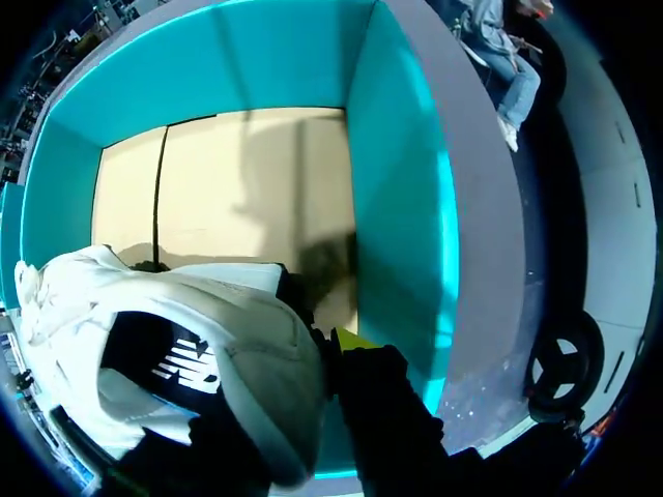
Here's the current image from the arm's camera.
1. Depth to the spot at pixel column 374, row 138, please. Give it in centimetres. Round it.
14 centimetres.
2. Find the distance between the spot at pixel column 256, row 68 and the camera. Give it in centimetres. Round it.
14 centimetres.
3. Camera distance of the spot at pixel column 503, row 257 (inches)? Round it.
9 inches.
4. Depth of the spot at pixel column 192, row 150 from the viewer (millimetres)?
190 millimetres.
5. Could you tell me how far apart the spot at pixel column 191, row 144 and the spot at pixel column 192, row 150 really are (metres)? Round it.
0.01 metres.
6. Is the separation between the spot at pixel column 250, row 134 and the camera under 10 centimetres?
No.
